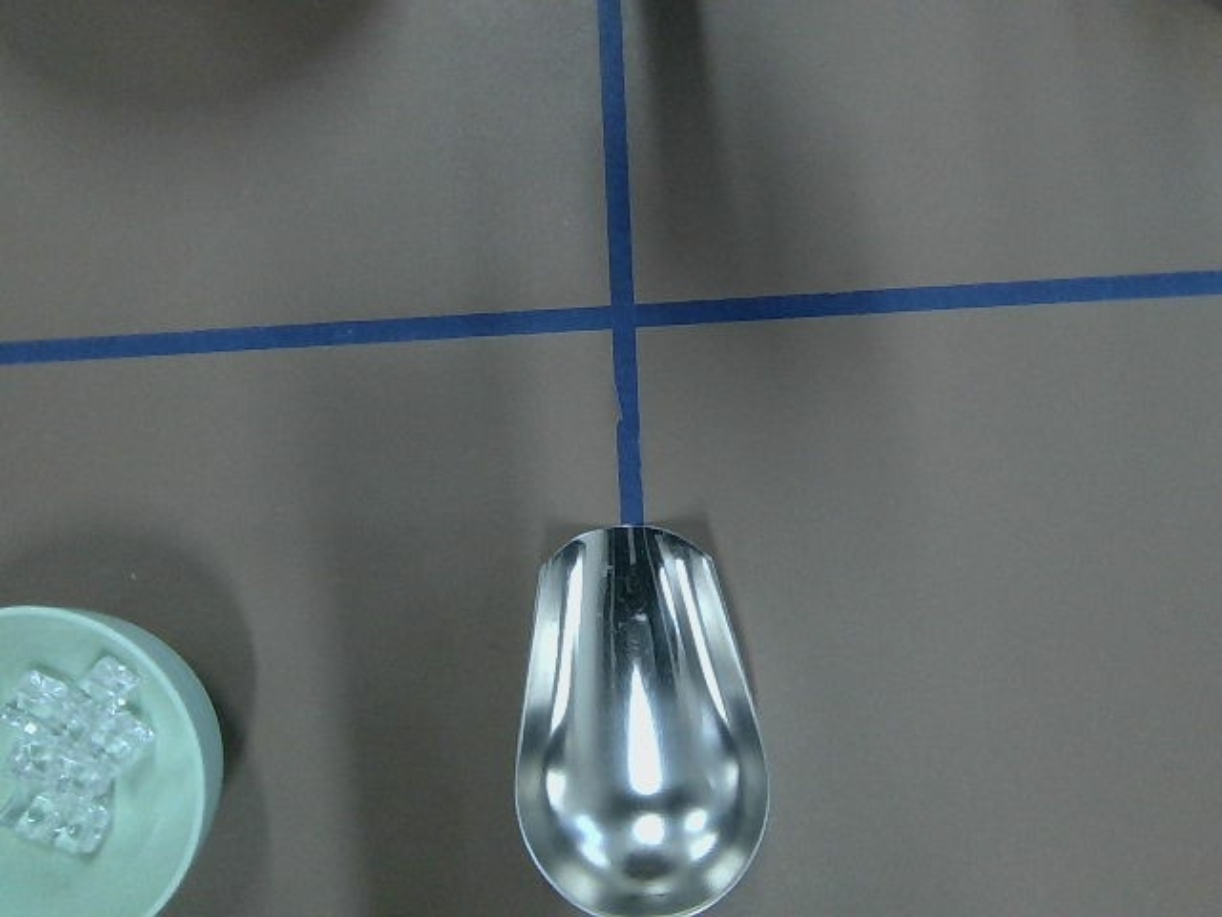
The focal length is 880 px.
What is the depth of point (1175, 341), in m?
0.37
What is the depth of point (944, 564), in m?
0.38
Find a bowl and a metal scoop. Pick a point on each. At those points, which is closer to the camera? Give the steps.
Bowl: pixel (167, 793), depth ~ 38.5 cm
Metal scoop: pixel (642, 772), depth ~ 34.8 cm
Compare the depths: 34.8 < 38.5
Answer: metal scoop
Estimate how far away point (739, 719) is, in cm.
35.3
